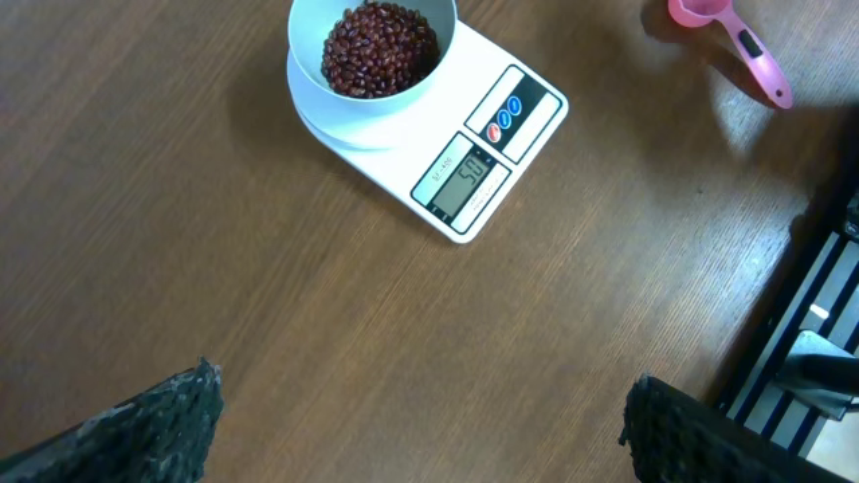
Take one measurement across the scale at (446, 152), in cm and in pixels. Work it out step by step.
Physical size ≈ 15.3 cm
Opposite edges: (362, 172), (469, 28)
Size in the image = √((469 − 362)² + (172 − 28)²) = 179 px
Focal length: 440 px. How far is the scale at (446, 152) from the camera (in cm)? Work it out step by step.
Distance = focal length × physical size ÷ size in the image = 440 × 15.3 ÷ 179 = 37.6 cm
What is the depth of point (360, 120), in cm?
34.0
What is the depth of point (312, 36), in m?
0.33
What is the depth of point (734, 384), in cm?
32.5
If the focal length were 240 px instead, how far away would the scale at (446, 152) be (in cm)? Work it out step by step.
Distance = focal length × physical size ÷ size in the image = 240 × 15.3 ÷ 179 = 20.5 cm
